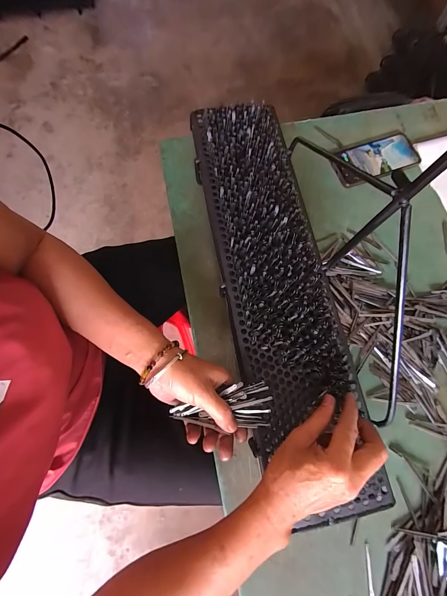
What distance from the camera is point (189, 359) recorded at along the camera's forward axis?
0.29 m

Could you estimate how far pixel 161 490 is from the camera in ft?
1.36

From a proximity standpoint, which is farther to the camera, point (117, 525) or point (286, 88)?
point (286, 88)

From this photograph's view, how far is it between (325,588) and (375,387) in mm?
258

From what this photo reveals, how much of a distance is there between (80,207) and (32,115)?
25.75 inches

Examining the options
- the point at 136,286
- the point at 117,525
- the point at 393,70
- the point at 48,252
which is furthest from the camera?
the point at 393,70

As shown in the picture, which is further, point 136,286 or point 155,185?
point 155,185

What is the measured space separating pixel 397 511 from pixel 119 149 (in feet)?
4.94

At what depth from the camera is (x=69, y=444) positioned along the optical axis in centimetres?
34.7

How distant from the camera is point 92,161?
128.5cm

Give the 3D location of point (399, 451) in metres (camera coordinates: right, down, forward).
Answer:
(0.250, 0.218, 0.377)

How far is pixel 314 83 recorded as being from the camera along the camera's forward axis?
1.33m

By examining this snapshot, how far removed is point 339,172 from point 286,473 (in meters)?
0.49

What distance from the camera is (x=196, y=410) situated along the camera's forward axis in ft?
0.98

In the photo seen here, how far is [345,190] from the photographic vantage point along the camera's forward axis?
0.49 meters

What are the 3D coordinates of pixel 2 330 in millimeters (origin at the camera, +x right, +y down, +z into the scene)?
(-180, 26, 221)

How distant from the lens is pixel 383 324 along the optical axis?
41.7cm

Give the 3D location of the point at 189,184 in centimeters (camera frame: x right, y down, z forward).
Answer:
(-6.0, -20.5, 48.3)

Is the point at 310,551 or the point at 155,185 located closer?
the point at 310,551

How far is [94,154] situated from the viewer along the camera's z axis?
51.11 inches

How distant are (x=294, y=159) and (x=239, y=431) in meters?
0.48

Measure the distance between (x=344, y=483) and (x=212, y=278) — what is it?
0.31 m

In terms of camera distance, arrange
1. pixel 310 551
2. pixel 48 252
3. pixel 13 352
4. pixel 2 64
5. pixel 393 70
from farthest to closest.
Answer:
pixel 2 64
pixel 393 70
pixel 310 551
pixel 48 252
pixel 13 352
